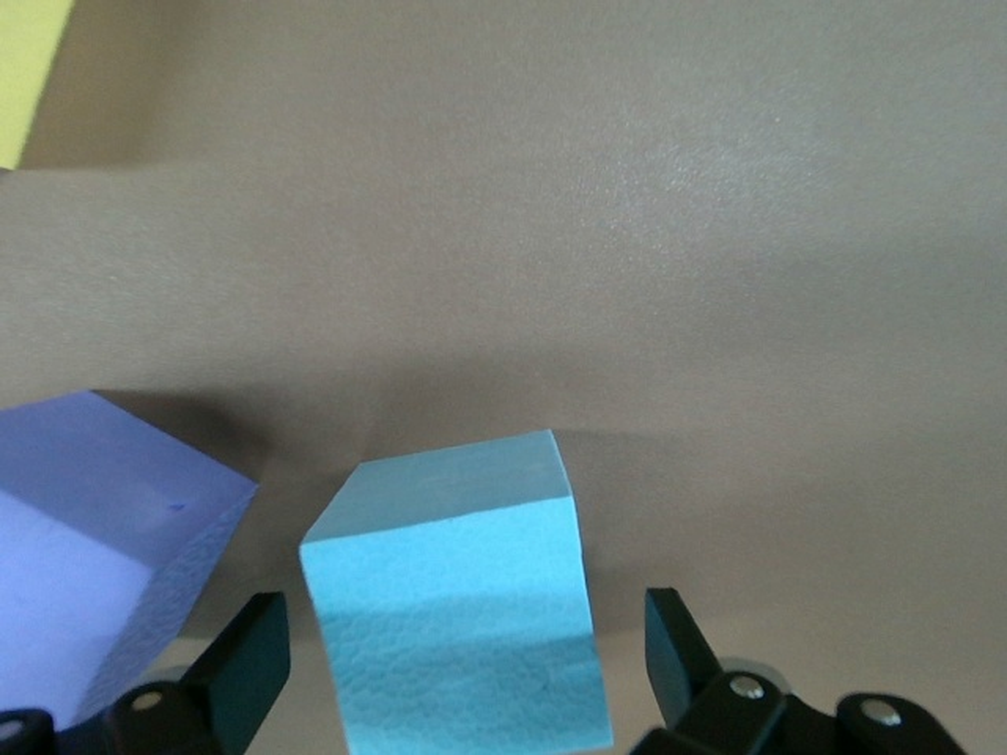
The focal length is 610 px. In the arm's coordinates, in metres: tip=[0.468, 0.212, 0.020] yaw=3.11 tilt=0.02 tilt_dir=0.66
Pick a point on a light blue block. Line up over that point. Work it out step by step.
Light blue block: pixel (457, 615)
Spot straight below the gripper: (467, 601)
Gap right in the image ≈ 0.001 m
Gap up in the image ≈ 0.014 m, after correcting for the viewing angle (in raw pixels, the point is below the landing spot)
Image right, in the arm's axes = (cos(yaw), sin(yaw)) = (cos(3.11), sin(3.11)) = (-1.000, 0.032)
Image up, in the arm's axes = (-sin(yaw), cos(yaw)) = (-0.032, -1.000)
Move = gap right · image right + gap up · image up = 0.001 · (-1.000, 0.032) + 0.014 · (-0.032, -1.000) = (-0.001, -0.014) m
Target = tip + move = (0.468, 0.212) + (-0.001, -0.014) = (0.467, 0.198) m
Distance to move = √((-0.001)² + (-0.014)²) = 0.014 m
Lined up before moving (within 0.02 m)? 0.014 < 0.02, so yes
